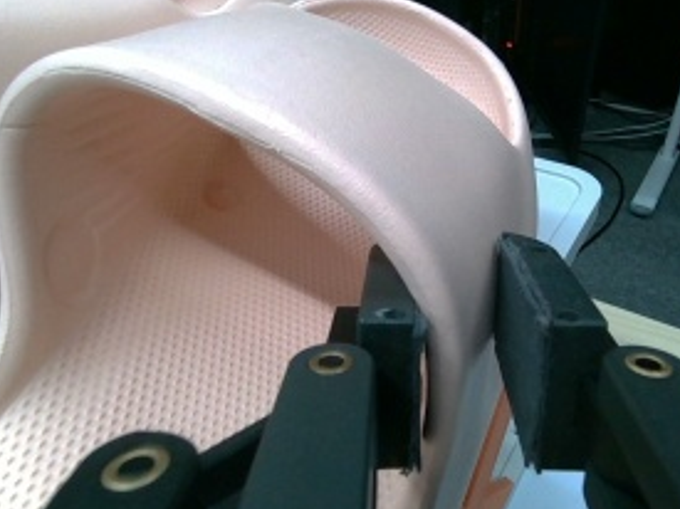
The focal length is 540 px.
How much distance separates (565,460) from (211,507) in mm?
48

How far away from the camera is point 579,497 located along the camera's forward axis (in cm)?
30.4

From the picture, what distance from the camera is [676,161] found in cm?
171.6

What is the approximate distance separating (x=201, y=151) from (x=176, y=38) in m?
0.090

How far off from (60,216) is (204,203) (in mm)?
53

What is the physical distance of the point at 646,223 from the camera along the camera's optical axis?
1521 millimetres

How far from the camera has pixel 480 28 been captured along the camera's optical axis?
71.57 inches

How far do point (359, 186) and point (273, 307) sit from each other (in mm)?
115

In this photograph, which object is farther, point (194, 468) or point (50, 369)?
point (50, 369)

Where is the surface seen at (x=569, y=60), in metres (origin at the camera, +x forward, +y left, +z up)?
(1.501, -0.680, 0.575)

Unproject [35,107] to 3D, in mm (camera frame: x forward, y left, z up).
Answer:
(113, 60, 29)

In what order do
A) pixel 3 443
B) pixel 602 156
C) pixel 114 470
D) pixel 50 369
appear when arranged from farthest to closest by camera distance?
pixel 602 156, pixel 50 369, pixel 3 443, pixel 114 470

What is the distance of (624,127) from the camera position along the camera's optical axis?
1.911 meters

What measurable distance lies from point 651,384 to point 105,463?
0.205ft

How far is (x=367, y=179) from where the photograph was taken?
0.081 meters

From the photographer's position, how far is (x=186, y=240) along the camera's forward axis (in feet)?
0.632

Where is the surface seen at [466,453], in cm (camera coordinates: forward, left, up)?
(9.6, -2.3, -3.6)

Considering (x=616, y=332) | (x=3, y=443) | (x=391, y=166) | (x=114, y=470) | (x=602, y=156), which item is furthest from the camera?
(x=602, y=156)

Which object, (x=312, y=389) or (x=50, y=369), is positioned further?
(x=50, y=369)

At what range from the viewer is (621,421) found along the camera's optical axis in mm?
59

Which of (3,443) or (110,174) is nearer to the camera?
(3,443)

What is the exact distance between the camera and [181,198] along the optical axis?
7.53 inches

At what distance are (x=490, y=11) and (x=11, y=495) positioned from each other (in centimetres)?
198.8
